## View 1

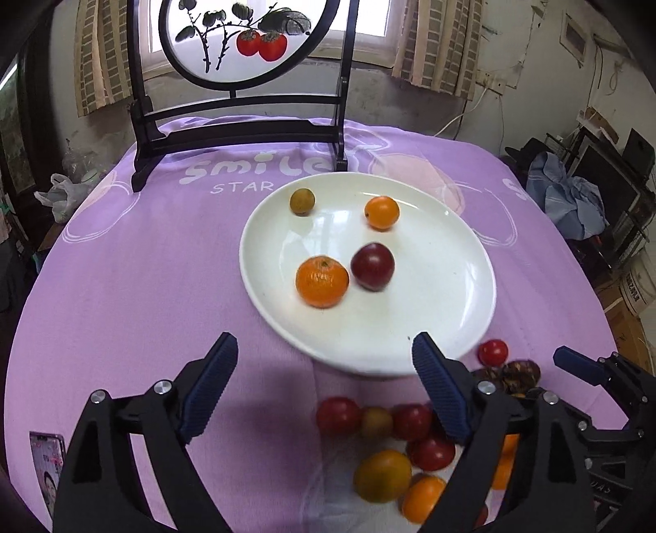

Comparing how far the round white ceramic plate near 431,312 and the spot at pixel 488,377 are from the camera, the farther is the round white ceramic plate near 431,312.
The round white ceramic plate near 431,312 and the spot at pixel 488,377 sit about 84 millimetres from each other.
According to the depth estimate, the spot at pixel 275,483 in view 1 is 128 millimetres from the camera.
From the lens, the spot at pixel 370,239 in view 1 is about 274 millimetres away.
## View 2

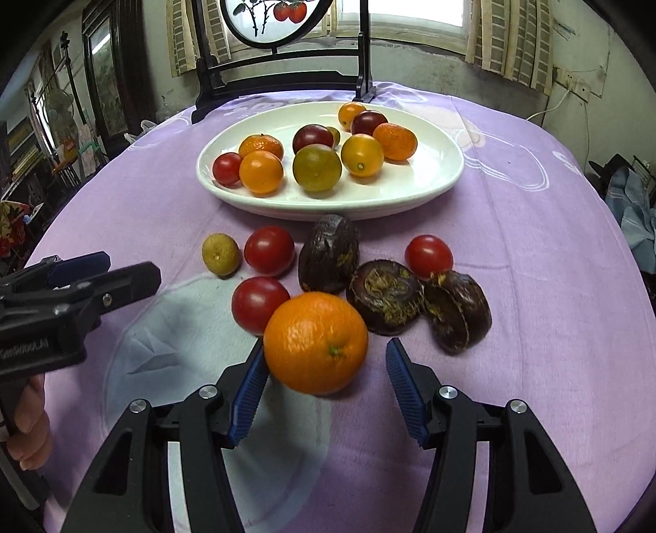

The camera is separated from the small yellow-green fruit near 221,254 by 146 millimetres.
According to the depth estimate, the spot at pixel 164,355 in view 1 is 175 millimetres from the camera.
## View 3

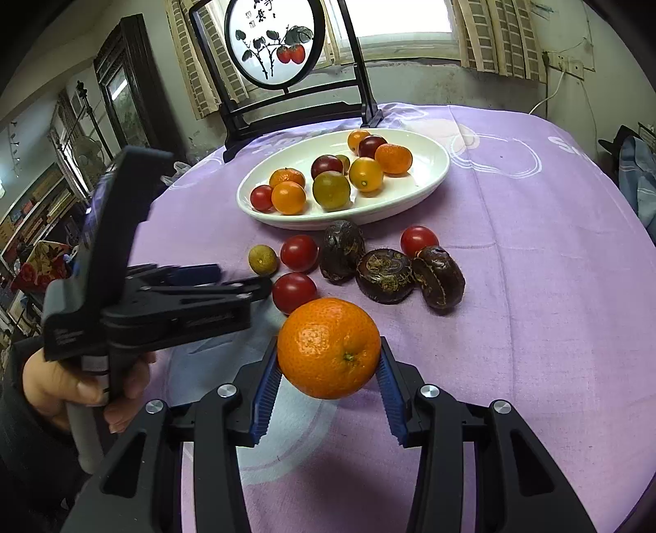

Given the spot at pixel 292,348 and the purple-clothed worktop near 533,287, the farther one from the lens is the purple-clothed worktop near 533,287.
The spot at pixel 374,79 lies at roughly 808 millimetres from the camera.
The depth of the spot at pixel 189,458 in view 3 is 121 millimetres.
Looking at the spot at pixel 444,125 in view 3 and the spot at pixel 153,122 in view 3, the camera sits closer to the spot at pixel 444,125 in view 3.
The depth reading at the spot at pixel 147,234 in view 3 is 368 millimetres.
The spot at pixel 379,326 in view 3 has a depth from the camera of 161 millimetres.
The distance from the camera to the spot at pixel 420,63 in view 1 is 557 millimetres.
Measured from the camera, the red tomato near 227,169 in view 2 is 186 millimetres away.
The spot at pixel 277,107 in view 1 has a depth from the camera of 846 millimetres.
